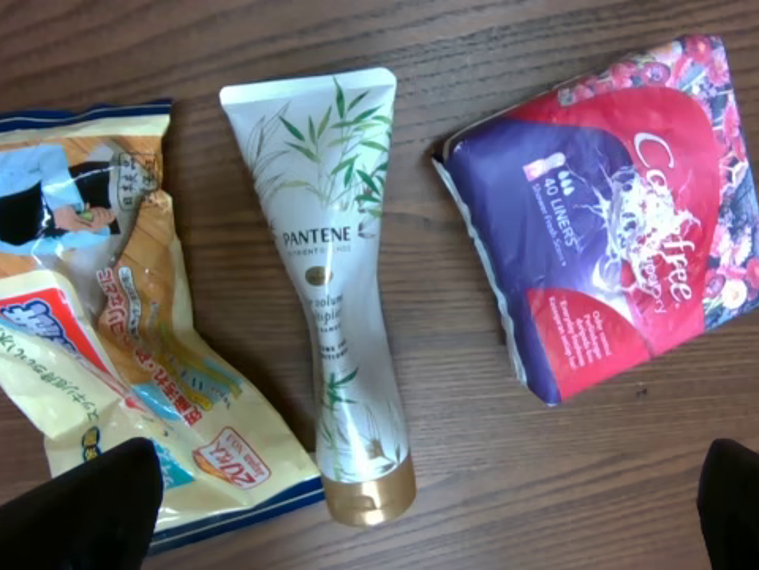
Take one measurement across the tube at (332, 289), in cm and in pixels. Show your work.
Real size: about 20.9 cm
Opposite edges: (306, 78), (361, 524)
Size in pixels = sqrt((361 - 306)^2 + (524 - 78)^2) = 449 px
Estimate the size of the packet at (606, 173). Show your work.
Real size: about 12.8 cm
Opposite edges: (570, 81), (673, 345)
Size in pixels = sqrt((673 - 570)^2 + (345 - 81)^2) = 283 px
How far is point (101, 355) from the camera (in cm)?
20.2
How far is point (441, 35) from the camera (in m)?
0.242
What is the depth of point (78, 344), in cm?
20.0
